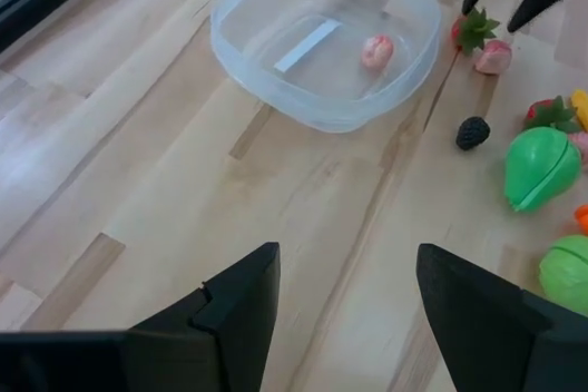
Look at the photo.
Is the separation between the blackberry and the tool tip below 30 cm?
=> Yes.
